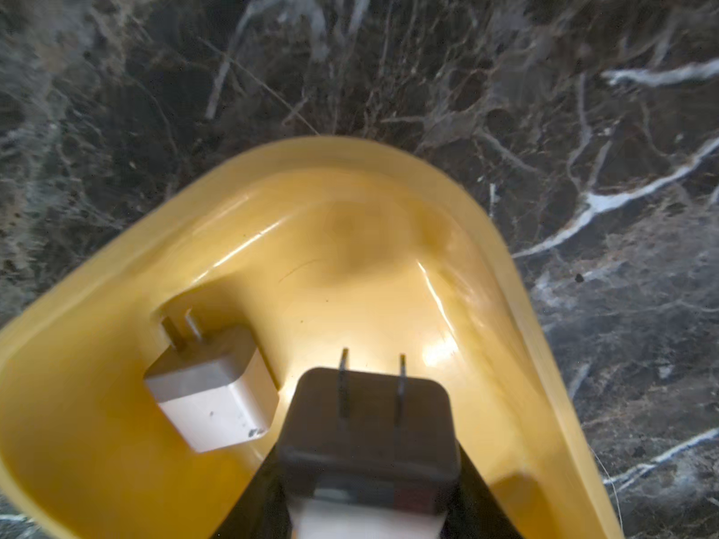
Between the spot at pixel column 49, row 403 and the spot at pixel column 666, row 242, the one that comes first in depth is the spot at pixel column 49, row 403.
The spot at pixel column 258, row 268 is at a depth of 14.1 centimetres.
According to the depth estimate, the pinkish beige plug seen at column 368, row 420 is 7.0 centimetres from the camera.
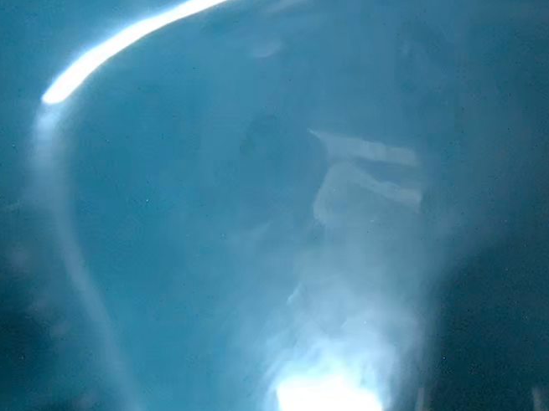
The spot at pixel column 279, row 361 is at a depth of 10.3 centimetres.
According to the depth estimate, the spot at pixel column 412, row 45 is 7.9 centimetres from the camera.
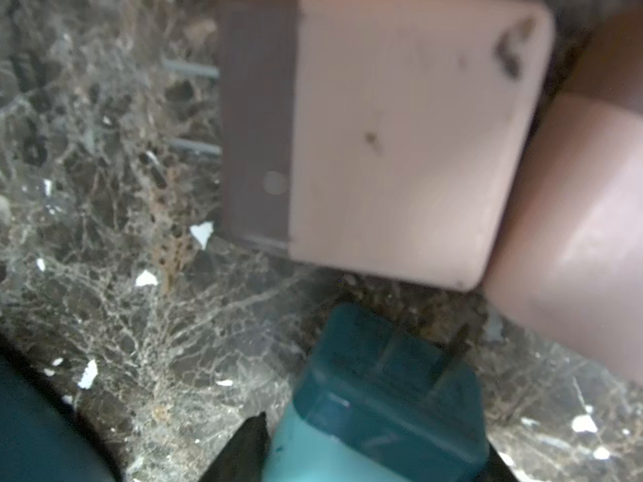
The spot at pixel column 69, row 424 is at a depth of 14.9 centimetres.
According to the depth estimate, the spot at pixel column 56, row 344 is 13.9 centimetres from the camera.
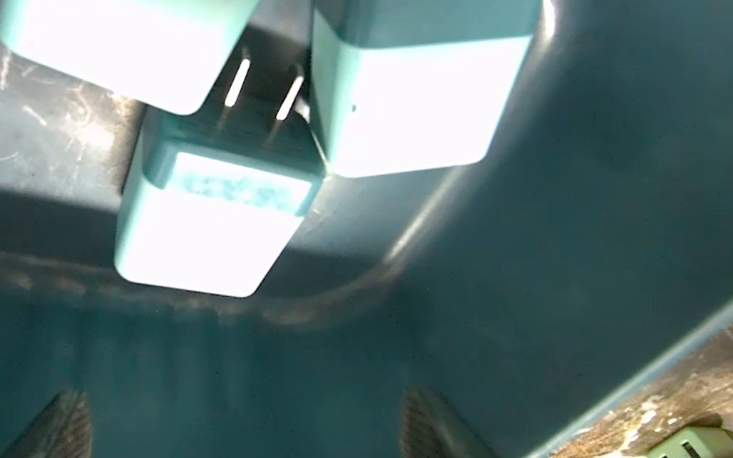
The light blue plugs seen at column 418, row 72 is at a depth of 9.8 centimetres.
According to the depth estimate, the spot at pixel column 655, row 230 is 12.7 centimetres from the camera.
